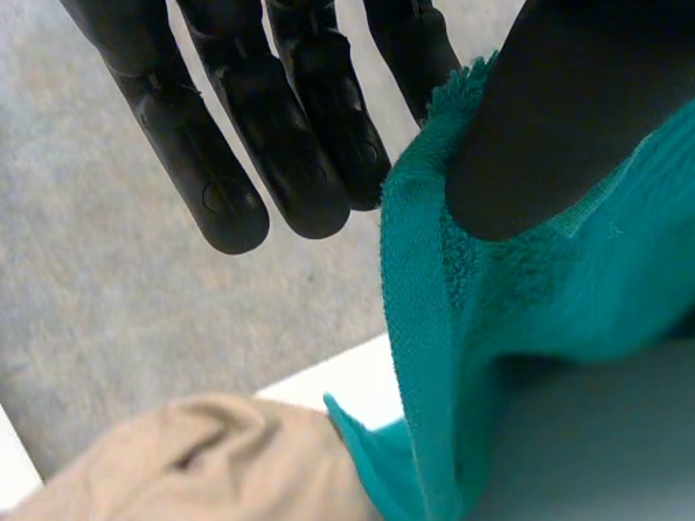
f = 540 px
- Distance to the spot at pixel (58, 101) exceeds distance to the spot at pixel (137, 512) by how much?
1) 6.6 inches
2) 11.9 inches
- 2)
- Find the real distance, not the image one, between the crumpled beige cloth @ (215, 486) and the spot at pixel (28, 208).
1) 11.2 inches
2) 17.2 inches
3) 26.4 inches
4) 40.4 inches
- 2)
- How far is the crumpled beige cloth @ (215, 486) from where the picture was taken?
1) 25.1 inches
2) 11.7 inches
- 2)
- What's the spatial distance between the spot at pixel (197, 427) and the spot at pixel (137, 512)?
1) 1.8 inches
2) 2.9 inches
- 2)
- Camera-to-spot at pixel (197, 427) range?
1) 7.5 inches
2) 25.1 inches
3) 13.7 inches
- 3)
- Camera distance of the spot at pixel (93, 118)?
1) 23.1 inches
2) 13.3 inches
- 1)
